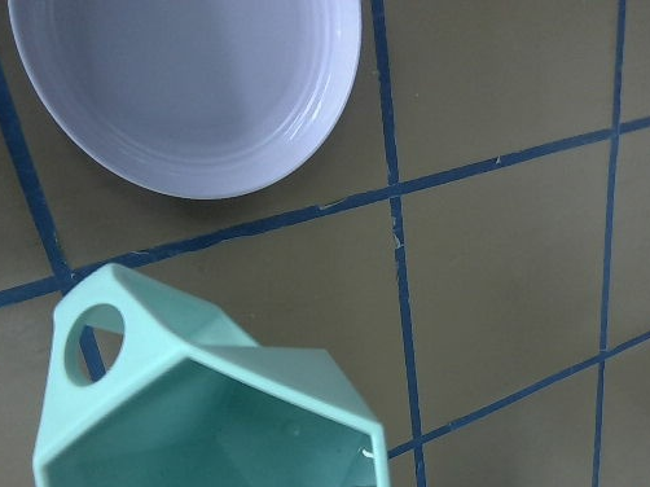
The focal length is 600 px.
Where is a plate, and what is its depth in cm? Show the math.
Location: (198, 97)
Edges: (40, 99), (347, 99)
Apparent size = 347 - 40 = 307 px
Actual size ≈ 18.1 cm
Depth = focal length * actual size / apparent size = 600 * 18.1 / 307 = 35.4 cm
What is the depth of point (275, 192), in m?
0.418
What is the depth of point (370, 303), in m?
0.486
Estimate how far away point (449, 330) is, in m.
0.536
